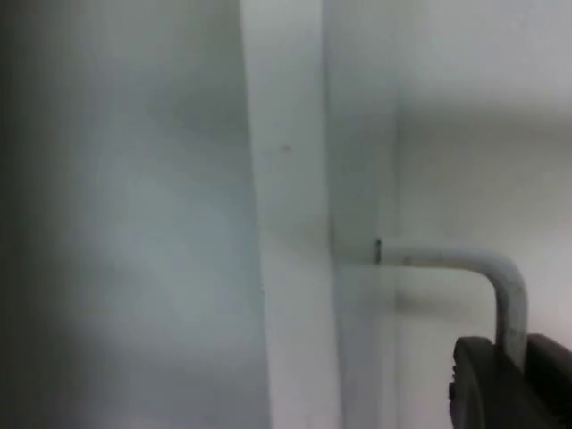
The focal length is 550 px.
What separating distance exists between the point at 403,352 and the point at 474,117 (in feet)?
0.22

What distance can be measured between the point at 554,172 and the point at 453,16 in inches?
1.78

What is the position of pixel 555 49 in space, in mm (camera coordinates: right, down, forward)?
(62, -41, 129)

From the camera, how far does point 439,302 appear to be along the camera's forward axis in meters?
0.15

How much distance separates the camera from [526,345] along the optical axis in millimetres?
114

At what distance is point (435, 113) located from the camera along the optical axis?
14.1 cm

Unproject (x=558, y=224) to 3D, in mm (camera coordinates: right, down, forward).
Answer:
(66, 0, 137)

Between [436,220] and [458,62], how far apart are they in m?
0.04

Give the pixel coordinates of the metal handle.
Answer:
[466, 262]

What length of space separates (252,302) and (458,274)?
0.06 m

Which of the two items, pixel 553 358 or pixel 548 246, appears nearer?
pixel 553 358

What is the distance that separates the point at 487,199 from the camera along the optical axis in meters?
0.14

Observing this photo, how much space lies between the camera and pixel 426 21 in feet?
0.45

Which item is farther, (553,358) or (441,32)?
(441,32)

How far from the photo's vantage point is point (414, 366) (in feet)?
0.52

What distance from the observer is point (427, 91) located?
0.14 metres

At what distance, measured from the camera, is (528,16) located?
12.9 cm
